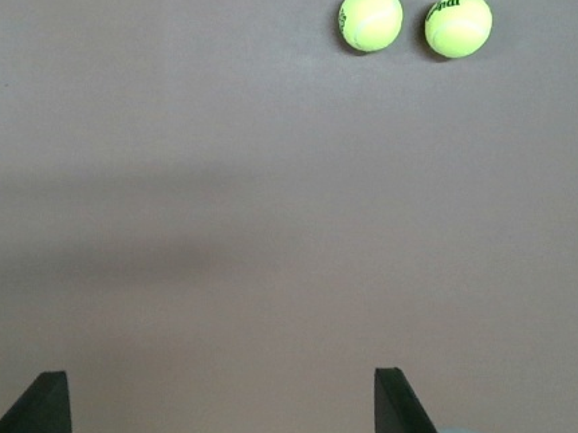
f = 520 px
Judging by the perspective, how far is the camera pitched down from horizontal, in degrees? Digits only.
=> 76
